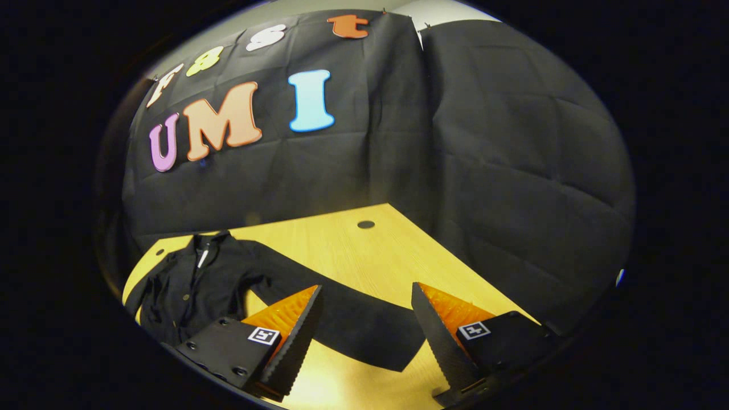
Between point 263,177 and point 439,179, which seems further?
point 439,179

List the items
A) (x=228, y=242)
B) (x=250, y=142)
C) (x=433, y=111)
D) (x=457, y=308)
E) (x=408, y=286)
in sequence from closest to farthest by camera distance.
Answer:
1. (x=457, y=308)
2. (x=408, y=286)
3. (x=228, y=242)
4. (x=250, y=142)
5. (x=433, y=111)

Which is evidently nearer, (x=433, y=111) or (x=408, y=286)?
(x=408, y=286)

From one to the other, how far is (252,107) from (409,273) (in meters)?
0.803

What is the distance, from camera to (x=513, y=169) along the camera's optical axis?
19.21 inches

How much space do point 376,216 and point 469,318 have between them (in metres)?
0.549

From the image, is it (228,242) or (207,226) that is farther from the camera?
(207,226)

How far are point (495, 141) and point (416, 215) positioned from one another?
511 millimetres

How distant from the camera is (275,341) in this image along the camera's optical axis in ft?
0.209

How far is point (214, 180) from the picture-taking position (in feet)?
1.864

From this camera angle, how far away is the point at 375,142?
0.650m

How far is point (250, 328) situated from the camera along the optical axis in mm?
68

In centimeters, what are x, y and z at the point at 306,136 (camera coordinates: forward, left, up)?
(59.5, 19.2, 35.4)

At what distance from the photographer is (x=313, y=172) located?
65.1 cm

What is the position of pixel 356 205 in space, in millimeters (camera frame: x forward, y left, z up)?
(736, 15, 77)

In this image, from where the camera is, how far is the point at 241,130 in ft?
1.711

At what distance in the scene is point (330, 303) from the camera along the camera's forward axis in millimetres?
284

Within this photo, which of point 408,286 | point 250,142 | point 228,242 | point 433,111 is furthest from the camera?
point 433,111

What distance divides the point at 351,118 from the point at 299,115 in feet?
0.624

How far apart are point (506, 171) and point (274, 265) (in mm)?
807

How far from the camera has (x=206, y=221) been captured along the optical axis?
62.0 cm

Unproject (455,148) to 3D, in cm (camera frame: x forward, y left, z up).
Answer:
(66.6, -40.5, 35.5)

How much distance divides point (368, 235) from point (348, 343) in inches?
13.36
